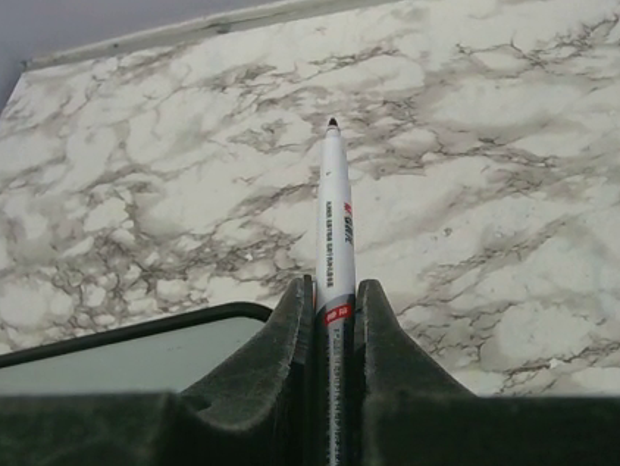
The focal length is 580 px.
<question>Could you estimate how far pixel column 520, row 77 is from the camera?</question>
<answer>Approximately 50.4 centimetres</answer>
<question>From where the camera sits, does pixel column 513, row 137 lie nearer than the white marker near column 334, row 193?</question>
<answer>No</answer>
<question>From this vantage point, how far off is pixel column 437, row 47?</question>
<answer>Approximately 56.2 centimetres</answer>
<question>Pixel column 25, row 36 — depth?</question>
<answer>Approximately 86.2 centimetres</answer>
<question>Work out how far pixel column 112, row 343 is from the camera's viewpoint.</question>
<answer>Approximately 27.8 centimetres</answer>
